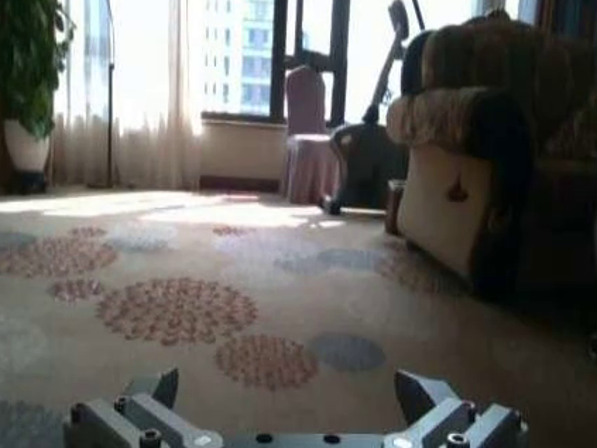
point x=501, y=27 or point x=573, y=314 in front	point x=573, y=314
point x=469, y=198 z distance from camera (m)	2.06
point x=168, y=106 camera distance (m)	4.03
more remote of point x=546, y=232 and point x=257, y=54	point x=257, y=54
